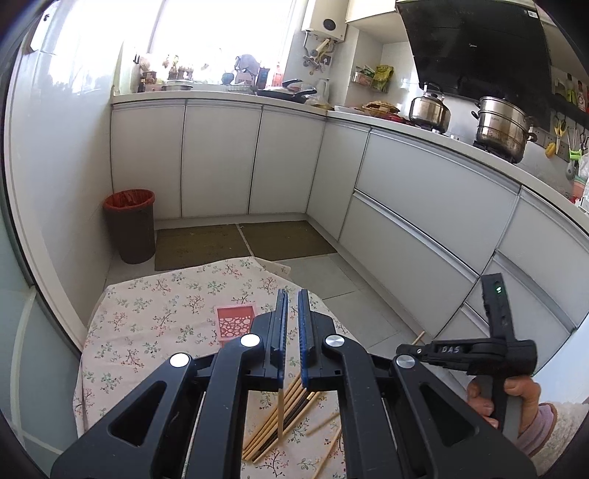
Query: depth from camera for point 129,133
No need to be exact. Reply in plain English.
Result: About 785 mm.
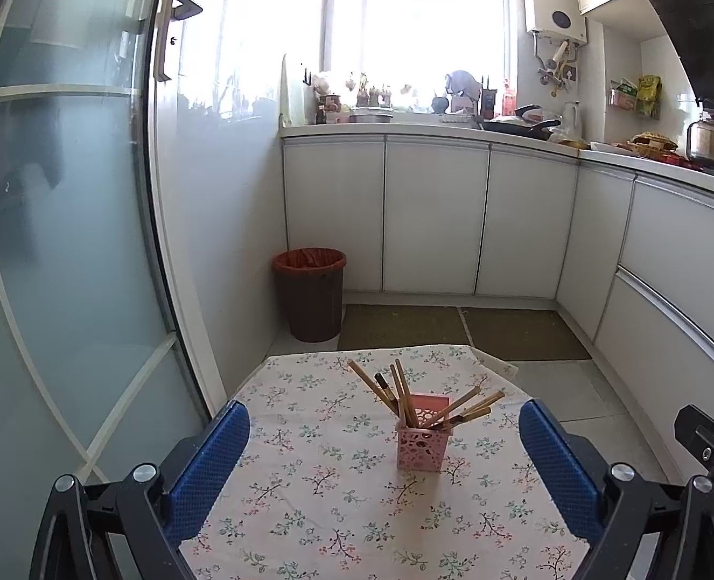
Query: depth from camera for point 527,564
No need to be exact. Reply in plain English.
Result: About 267 mm.
